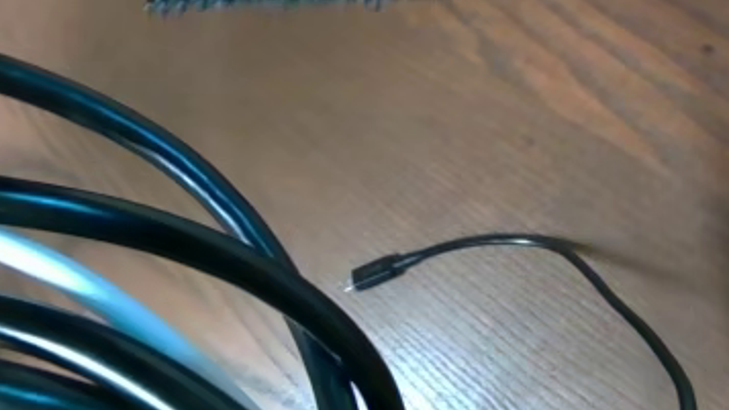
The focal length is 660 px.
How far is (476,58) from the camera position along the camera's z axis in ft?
1.028

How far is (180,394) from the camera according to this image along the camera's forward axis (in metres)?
0.079

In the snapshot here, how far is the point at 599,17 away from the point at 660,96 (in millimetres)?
45

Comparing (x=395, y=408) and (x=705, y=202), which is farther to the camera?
(x=705, y=202)

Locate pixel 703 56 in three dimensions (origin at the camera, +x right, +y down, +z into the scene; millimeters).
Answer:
(135, -59, 270)

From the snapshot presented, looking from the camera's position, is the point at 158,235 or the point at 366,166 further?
the point at 366,166

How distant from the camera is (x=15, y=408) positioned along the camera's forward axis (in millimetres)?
74

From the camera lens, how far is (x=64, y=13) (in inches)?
17.92

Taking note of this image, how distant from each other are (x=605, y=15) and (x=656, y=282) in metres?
0.116

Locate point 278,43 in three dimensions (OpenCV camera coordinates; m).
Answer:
(-0.047, -0.087, 0.368)

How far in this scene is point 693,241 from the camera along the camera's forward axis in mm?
258

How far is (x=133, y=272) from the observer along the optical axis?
38.8 centimetres

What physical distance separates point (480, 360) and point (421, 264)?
5.2 centimetres

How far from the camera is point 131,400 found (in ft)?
0.256

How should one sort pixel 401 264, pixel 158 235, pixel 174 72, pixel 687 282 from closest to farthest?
1. pixel 158 235
2. pixel 687 282
3. pixel 401 264
4. pixel 174 72

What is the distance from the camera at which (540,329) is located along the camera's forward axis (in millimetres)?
278

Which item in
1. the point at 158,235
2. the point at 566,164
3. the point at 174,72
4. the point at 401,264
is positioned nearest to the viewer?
the point at 158,235

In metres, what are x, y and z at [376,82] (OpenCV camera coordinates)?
(0.006, -0.060, 0.335)

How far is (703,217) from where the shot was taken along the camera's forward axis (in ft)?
0.848

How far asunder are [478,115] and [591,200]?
0.065m

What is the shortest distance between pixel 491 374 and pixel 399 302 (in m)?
0.054

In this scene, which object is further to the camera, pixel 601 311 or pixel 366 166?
pixel 366 166

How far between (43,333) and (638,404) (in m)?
0.238
